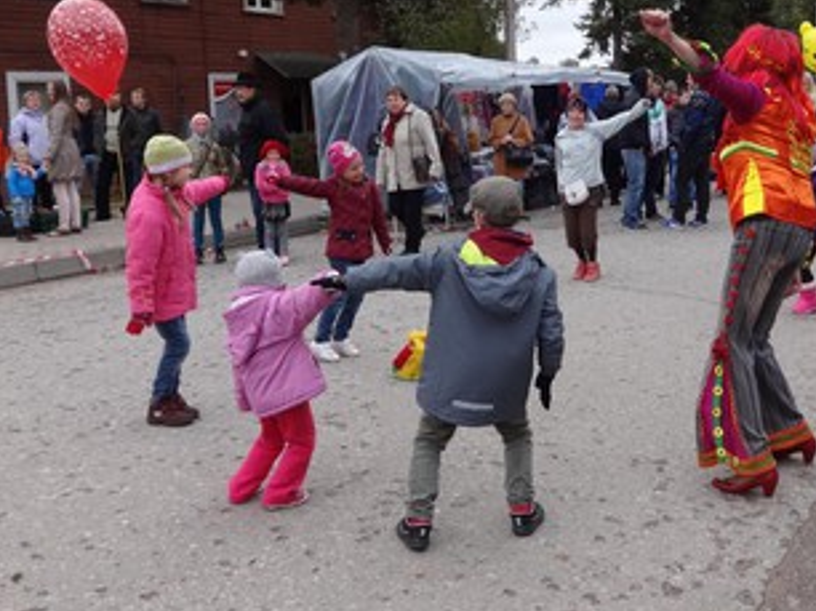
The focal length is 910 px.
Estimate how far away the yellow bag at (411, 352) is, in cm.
573.4
